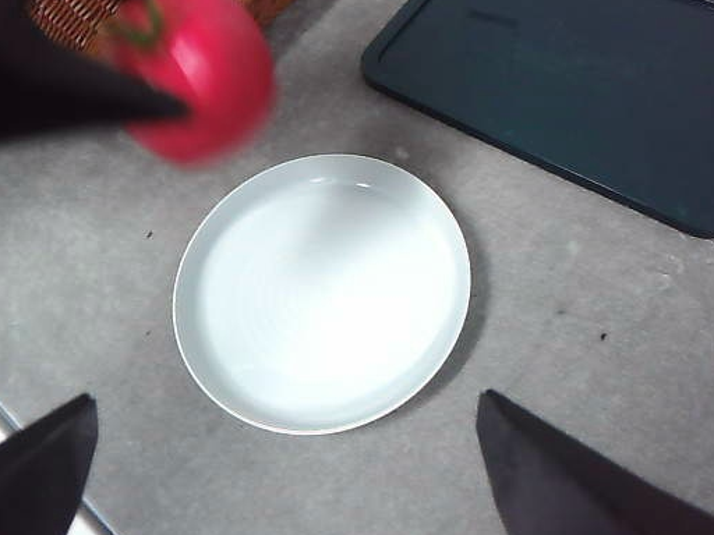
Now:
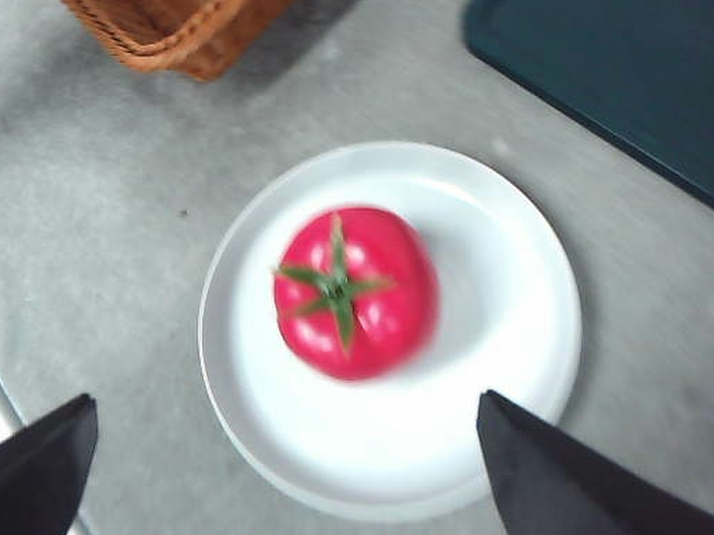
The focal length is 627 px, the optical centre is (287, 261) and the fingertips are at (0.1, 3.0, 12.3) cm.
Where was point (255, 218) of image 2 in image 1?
[212, 227]
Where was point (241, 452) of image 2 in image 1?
[220, 408]
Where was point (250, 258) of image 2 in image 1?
[210, 260]
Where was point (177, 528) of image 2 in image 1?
[168, 486]
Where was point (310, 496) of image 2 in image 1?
[281, 436]
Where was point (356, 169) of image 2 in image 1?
[290, 179]
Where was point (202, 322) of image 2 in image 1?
[176, 313]
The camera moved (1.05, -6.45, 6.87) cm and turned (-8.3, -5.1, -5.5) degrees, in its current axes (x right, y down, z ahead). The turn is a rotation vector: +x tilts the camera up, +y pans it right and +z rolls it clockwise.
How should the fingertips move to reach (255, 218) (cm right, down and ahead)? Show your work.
Match in image 1: (212, 227)
Lens distortion: small
With the camera's turn undone = (212, 227) rotated by (8.3, 5.1, 5.5) degrees = (275, 131)
Parallax in y = 131 - 218 = -87 px
Pixels from centre = 131 - 261 = -130 px
Depth = (focal length * move down - pixels from centre * move ahead) / parallax = (627 * (-6.45) - (-130) * 6.87) / (-87) = (-4044.15 - (-893.1)) / (-87) = -3151.05 / (-87) = 36.2 cm
Right of the camera = (x - centre x) * depth / focal length = (255 - 287) * 36.2 / 627 = -1.8 cm
Down from the camera = (y - centre y) * depth / focal length = (218 - 261) * 36.2 / 627 = -2.5 cm
From the fingertips = (right, down, depth) - fingertips = (-1.8, -2.5, 36.2) - (0.1, 3.0, 12.3) = (-1.9, -5.5, 23.9) cm
Would the fingertips close on that exact spot? no
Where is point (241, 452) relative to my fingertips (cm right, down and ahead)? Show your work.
Match in image 1: (220, 408)
Lens distortion: small
With the camera's turn undone = (220, 408) rotated by (8.3, 5.1, 5.5) degrees = (268, 310)
Parallax in y = 310 - 452 = -142 px
Pixels from centre = 310 - 261 = 49 px
Depth = (focal length * move down - pixels from centre * move ahead) / parallax = (627 * (-6.45) - 49 * 6.87) / (-142) = (-4044.15 - 336.63) / (-142) = -4380.78 / (-142) = 30.9 cm
Right of the camera = (x - centre x) * depth / focal length = (241 - 287) * 30.9 / 627 = -2.3 cm
Down from the camera = (y - centre y) * depth / focal length = (452 - 261) * 30.9 / 627 = 9.4 cm
From the fingertips = (right, down, depth) - fingertips = (-2.3, 9.4, 30.9) - (0.1, 3.0, 12.3) = (-2.4, 6.4, 18.6) cm
Would the fingertips close on that exact spot? no
